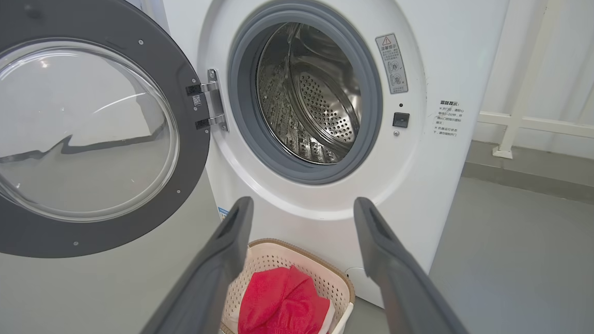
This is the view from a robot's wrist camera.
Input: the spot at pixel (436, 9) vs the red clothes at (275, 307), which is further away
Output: My answer is the red clothes at (275, 307).
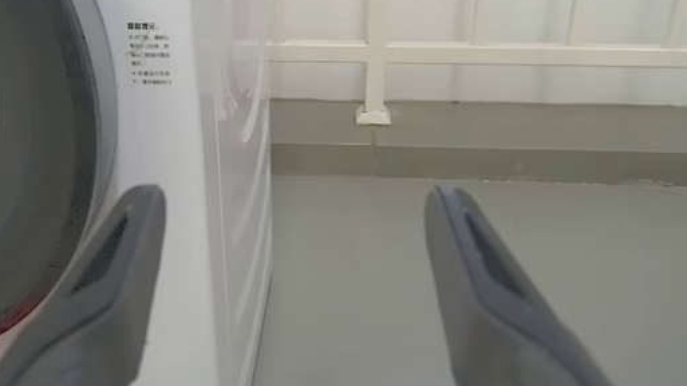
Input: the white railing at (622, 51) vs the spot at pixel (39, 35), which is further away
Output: My answer is the white railing at (622, 51).
